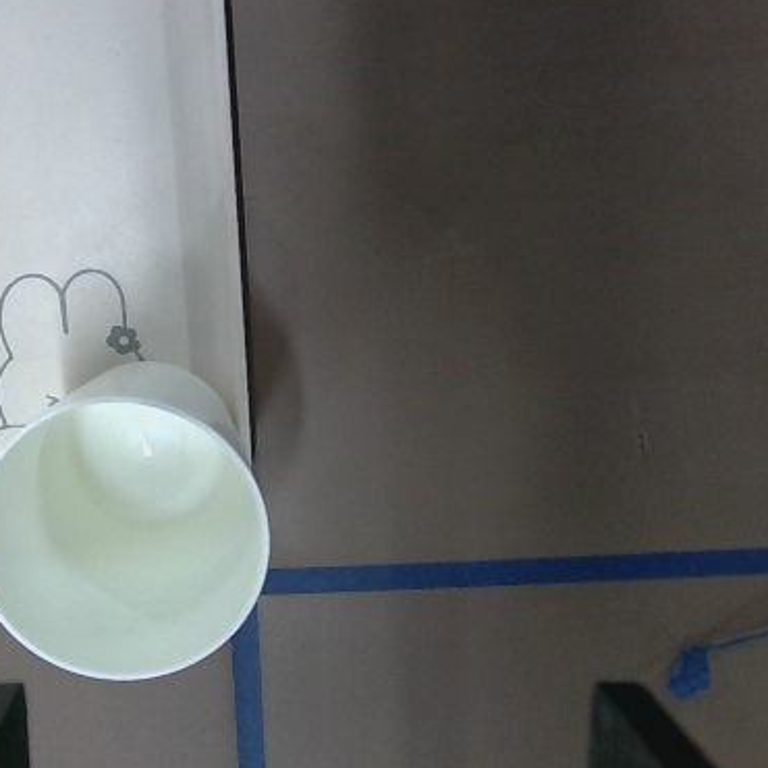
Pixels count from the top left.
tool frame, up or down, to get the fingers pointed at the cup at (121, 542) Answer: down
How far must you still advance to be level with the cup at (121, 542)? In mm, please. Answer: around 154 millimeters
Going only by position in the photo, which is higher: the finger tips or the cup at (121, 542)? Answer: the cup at (121, 542)
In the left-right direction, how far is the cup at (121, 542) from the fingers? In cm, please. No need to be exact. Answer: 5 centimeters to the left
